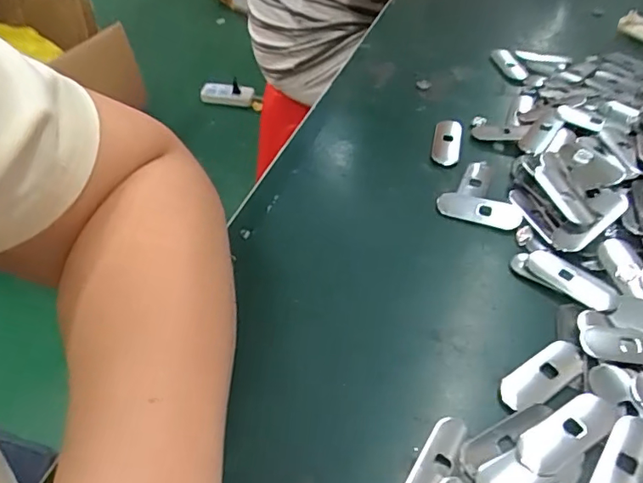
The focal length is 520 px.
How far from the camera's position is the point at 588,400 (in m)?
0.241

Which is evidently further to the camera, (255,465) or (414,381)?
(414,381)

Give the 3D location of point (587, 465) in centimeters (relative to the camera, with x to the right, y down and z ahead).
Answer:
(11.2, 9.5, 22.1)

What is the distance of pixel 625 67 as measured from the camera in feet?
1.445

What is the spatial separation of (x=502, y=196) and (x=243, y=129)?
1.430 meters

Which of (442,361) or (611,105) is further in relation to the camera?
(611,105)

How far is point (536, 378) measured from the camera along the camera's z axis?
253 mm

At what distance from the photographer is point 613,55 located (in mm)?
449

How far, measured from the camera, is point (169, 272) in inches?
9.24

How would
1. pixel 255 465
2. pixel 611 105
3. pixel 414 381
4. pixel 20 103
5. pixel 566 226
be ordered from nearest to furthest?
pixel 20 103
pixel 255 465
pixel 414 381
pixel 566 226
pixel 611 105

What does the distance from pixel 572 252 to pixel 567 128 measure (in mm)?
112

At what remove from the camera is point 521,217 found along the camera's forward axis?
323mm

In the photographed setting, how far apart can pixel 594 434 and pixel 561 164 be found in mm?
178

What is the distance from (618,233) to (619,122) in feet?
0.343

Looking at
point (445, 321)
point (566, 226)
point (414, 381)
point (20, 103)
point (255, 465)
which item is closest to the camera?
point (20, 103)

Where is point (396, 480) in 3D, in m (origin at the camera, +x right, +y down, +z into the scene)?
(0.031, 0.100, 0.219)

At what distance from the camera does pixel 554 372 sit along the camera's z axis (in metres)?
0.253

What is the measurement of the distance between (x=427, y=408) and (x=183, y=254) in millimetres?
133

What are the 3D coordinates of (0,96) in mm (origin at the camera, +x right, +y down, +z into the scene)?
(-117, -53, 191)

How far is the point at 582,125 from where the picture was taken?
1.196 feet

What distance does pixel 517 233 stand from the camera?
31.5cm

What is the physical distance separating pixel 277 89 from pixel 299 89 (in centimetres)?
4.6

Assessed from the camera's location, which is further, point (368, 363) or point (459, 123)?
point (459, 123)
